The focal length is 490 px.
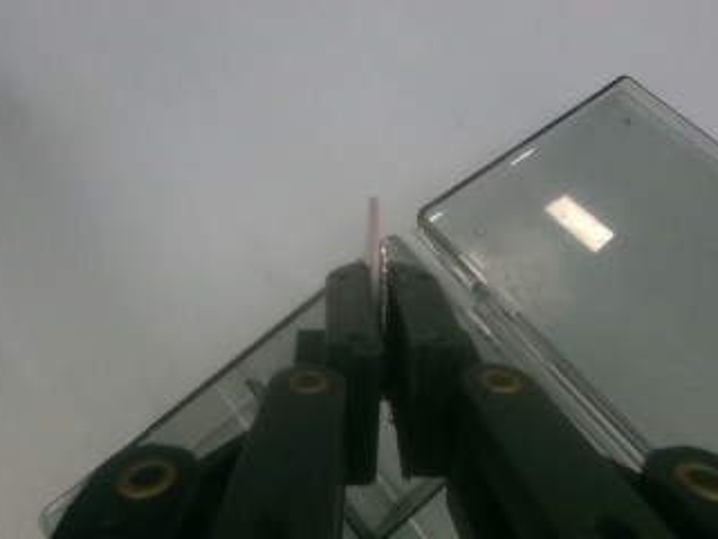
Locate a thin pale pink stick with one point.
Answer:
(373, 230)

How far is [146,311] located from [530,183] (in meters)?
0.160

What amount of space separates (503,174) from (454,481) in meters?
0.150

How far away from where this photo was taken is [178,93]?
0.727ft

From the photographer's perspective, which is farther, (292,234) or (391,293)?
(292,234)

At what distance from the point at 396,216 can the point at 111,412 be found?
133mm

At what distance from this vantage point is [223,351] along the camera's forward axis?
0.184 m

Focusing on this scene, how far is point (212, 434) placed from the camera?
174 mm

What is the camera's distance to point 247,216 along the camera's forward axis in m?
0.201

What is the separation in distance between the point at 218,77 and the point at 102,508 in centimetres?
21.1

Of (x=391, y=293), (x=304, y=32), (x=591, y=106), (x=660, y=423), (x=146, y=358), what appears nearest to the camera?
(x=391, y=293)

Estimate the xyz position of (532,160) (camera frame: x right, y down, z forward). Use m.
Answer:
(0.069, -0.044, 0.199)

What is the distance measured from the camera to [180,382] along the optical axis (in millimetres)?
181

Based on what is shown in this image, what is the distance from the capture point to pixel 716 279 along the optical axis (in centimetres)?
17.8

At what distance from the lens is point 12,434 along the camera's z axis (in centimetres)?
17.7

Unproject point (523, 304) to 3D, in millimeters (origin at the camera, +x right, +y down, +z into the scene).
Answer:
(59, 12, 178)

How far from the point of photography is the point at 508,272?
0.183 meters

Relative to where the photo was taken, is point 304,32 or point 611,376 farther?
point 304,32
